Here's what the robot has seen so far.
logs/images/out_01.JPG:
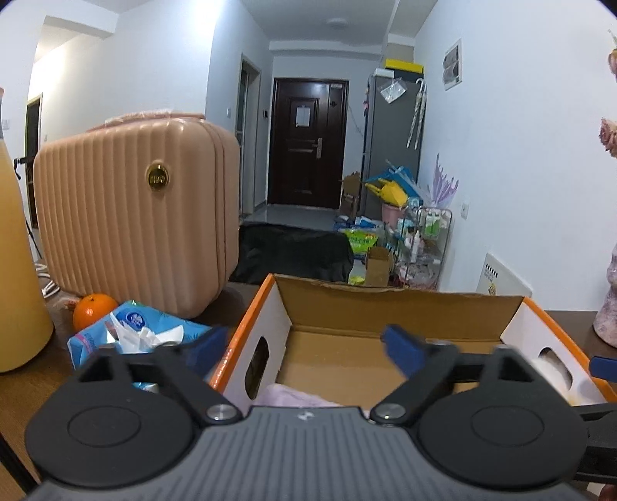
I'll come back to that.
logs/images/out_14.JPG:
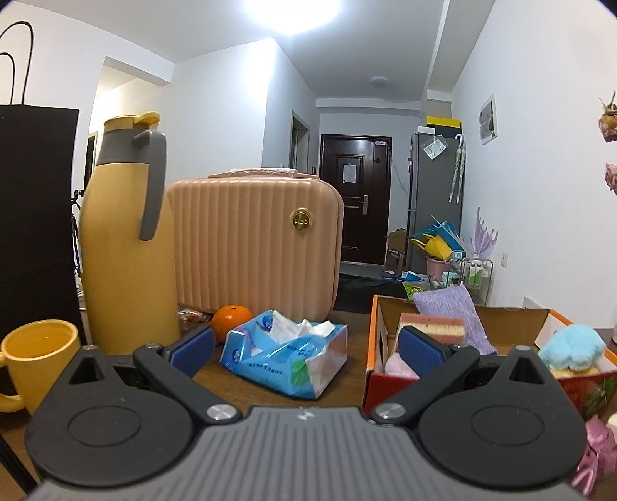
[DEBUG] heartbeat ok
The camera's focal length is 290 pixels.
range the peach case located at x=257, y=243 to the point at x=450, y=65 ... 123.1 inches
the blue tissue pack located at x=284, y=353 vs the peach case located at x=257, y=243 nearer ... the blue tissue pack
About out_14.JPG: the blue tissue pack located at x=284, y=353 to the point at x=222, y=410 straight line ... 9.7 inches
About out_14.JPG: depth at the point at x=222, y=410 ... 2.4 inches
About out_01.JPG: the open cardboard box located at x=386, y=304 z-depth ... 12.4 inches
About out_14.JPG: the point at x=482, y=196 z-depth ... 79.5 inches
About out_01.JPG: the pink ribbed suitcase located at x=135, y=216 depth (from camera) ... 10.5 inches
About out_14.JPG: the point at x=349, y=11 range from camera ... 71.6 inches
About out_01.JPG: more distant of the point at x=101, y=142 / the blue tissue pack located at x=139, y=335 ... the point at x=101, y=142
